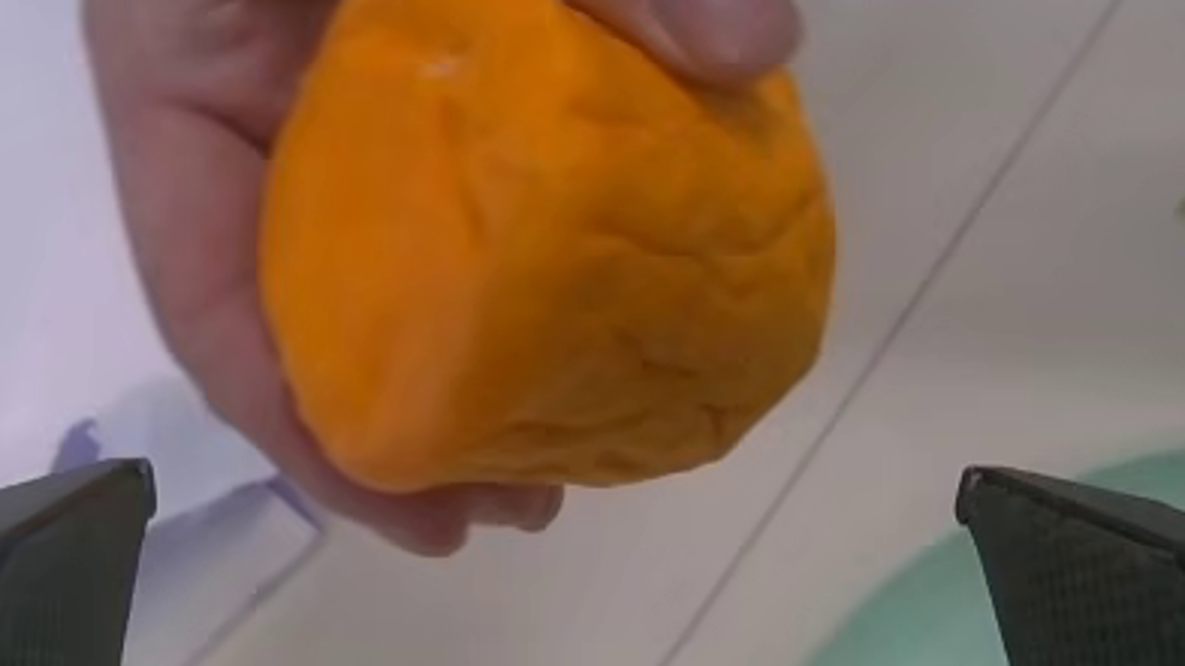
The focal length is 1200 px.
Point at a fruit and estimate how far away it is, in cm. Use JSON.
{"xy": [541, 236], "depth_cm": 11.1}
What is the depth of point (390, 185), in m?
0.126
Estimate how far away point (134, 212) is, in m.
0.179
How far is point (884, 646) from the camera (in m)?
0.274
